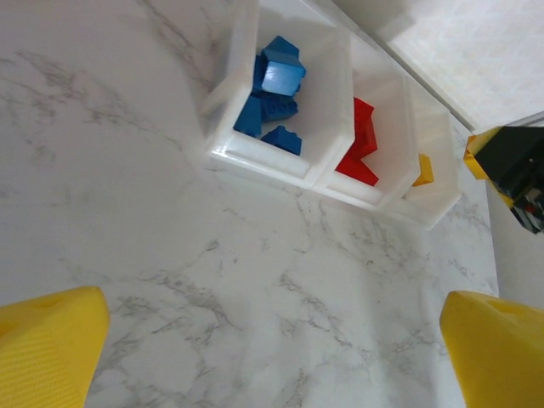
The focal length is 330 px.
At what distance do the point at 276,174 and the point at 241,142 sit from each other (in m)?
0.052

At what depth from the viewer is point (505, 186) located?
285mm

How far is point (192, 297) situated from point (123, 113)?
0.531ft

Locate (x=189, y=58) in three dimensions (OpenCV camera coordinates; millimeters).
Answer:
(-80, -142, 326)

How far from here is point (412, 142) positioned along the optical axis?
396 millimetres

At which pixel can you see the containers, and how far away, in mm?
(255, 163), 307 mm

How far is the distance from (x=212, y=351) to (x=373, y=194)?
24.2 centimetres

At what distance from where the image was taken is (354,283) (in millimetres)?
400

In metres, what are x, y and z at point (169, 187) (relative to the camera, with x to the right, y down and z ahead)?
(-0.086, -0.013, 0.284)

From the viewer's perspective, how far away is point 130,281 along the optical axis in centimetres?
24.7

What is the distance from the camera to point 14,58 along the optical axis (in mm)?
233

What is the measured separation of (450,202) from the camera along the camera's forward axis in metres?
0.446

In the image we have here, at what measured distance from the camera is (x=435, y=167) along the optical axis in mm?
471

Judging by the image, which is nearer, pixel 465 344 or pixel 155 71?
pixel 465 344

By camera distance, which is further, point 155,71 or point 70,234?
point 155,71

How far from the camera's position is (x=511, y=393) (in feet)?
0.237

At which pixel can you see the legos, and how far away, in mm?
[280,72], 326 mm

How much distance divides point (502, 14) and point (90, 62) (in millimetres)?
616

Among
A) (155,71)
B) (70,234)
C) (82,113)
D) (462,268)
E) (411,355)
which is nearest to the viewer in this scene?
(70,234)
